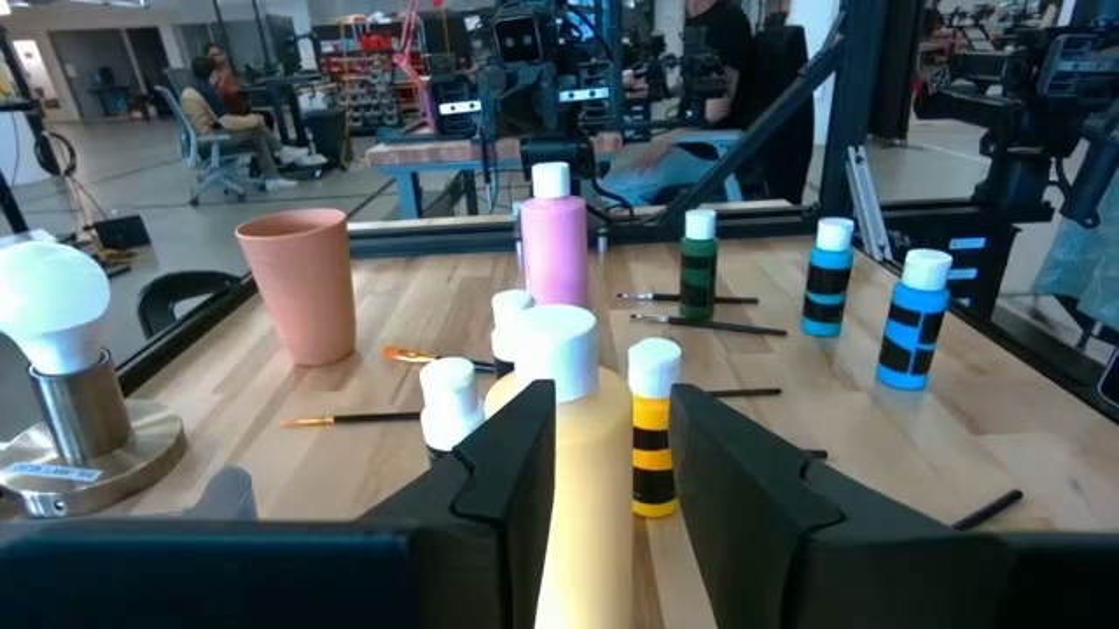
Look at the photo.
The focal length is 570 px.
> is the orange cup left or right of the yellow bottle near (588,561) in this picture?
left
> To drag the tall pink bottle near (553,212) across to the yellow bottle near (588,561), does it go up or down in the image?
down
> Which direction, right or left, would a robot push the striped yellow-and-black small bottle near (654,355) to get it to the orange cup?
left
> In the frame, which way do you look from the yellow bottle near (588,561) to find the orange cup: down or up?
up
> Imagine someone sliding the orange cup over to the tall pink bottle near (553,212). Right or left, in the image?
right
> Which way does the striped yellow-and-black small bottle near (654,355) have to go in the picture to reach the yellow bottle near (588,561)? Up or down?
down
> The yellow bottle near (588,561) is the target. Does the orange cup need to go farther from the camera or closer to it to reach it? Answer with one word.
closer
